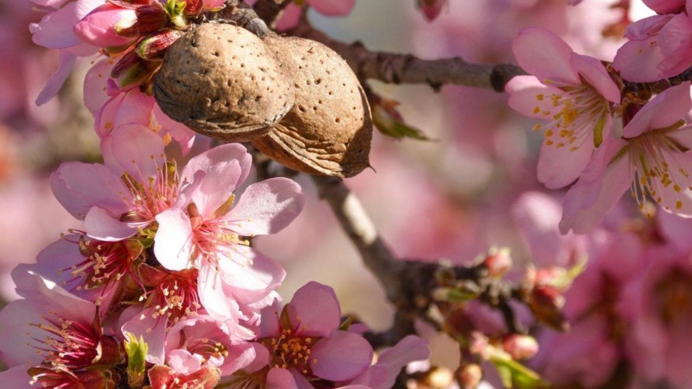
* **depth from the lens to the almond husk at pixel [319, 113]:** 11.5in
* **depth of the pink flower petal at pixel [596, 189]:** 12.0in
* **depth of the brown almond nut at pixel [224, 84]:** 10.8in
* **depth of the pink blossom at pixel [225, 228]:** 12.0in
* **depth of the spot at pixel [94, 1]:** 11.7in
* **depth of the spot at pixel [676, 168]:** 12.5in
